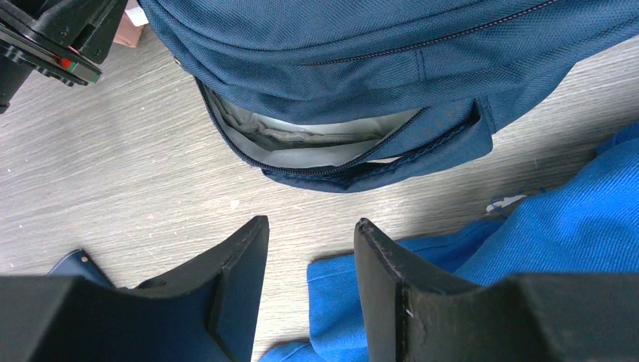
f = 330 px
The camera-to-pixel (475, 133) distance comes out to 8.3 inches.
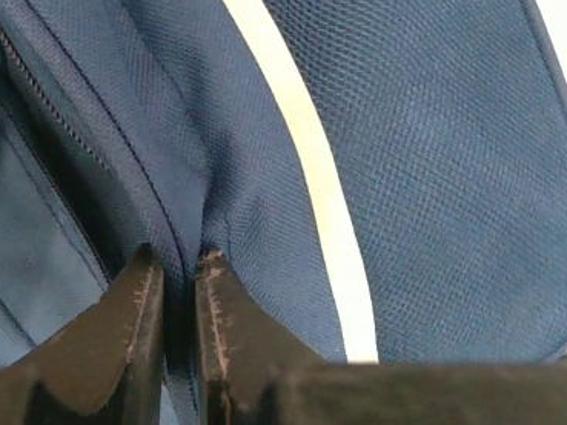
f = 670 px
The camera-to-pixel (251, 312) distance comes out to 4.0 inches.
